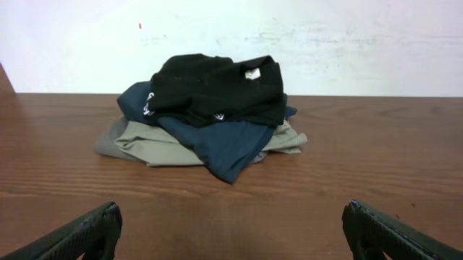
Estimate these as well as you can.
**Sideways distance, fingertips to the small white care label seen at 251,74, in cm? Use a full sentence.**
The horizontal offset in the image from the tool tip to the small white care label seen at 251,74 is 3.2 centimeters to the right.

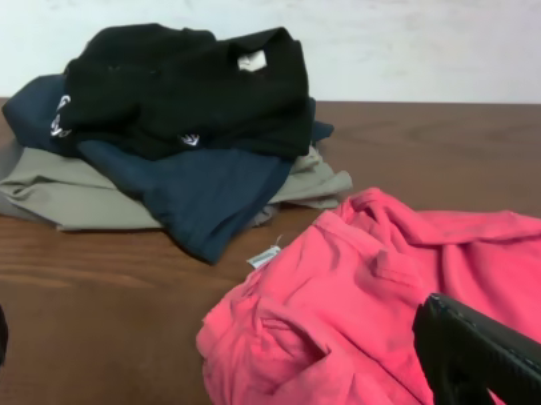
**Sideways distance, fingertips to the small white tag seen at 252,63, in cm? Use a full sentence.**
The horizontal offset in the image from the tool tip to the small white tag seen at 252,63 is 3.9 centimeters to the right.

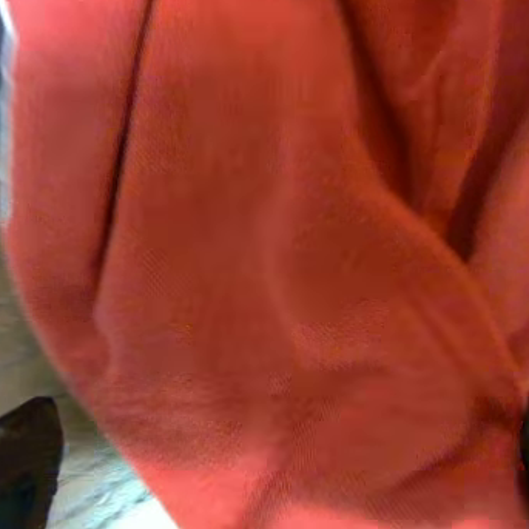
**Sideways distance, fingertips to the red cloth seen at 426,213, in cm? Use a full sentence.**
The horizontal offset in the image from the tool tip to the red cloth is 2.7 centimeters to the right.

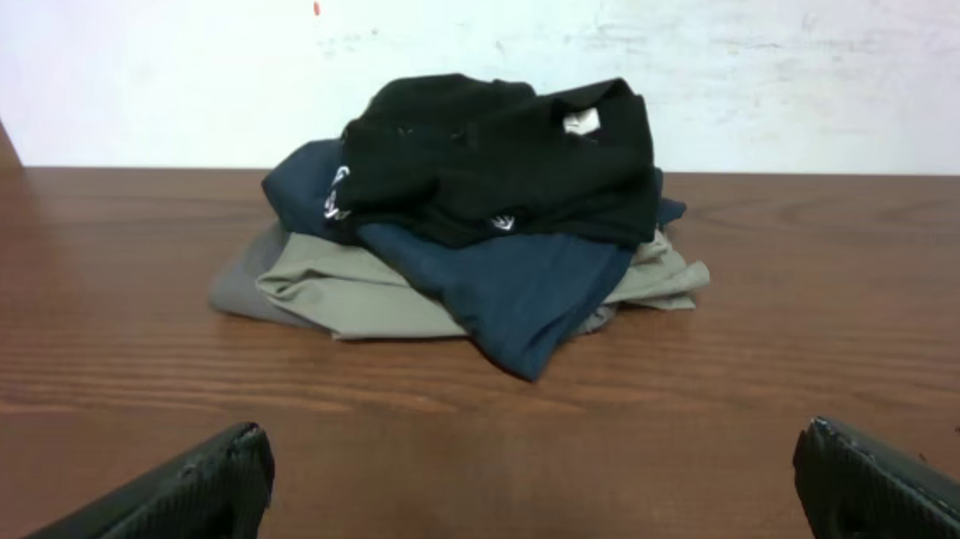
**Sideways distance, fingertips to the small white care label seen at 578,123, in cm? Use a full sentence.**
The horizontal offset in the image from the tool tip to the small white care label seen at 578,123 is 3.2 centimeters to the right.

